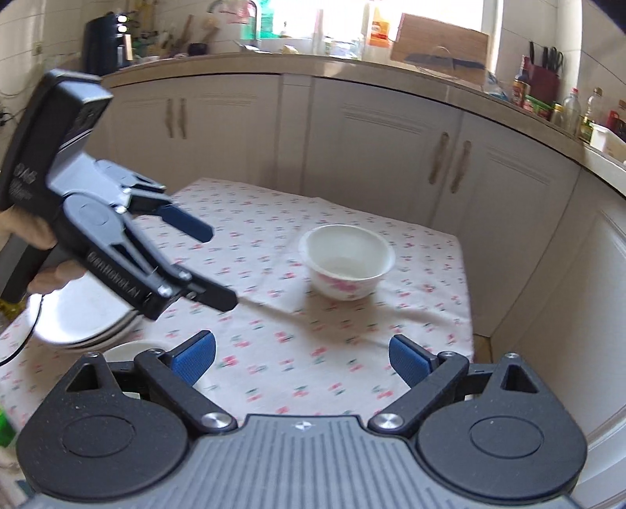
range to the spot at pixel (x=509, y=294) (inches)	30
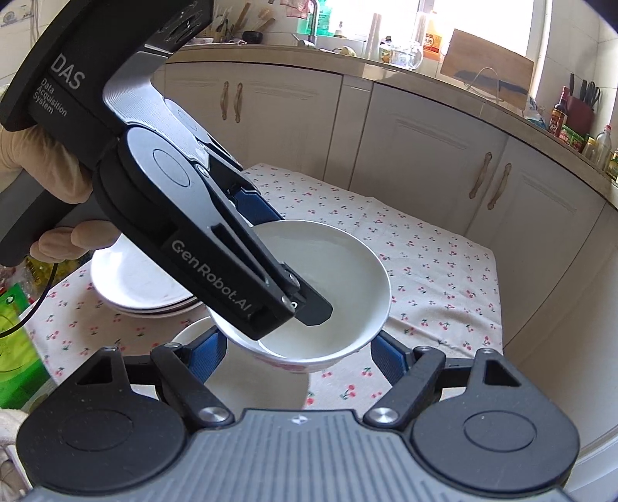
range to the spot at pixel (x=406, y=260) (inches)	17
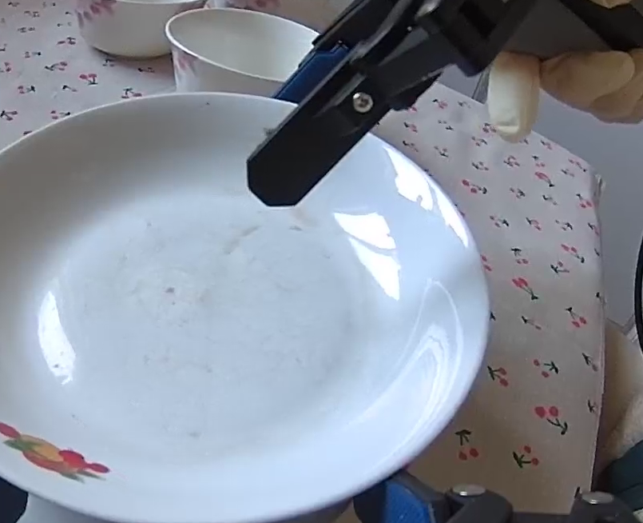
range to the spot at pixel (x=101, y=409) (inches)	6
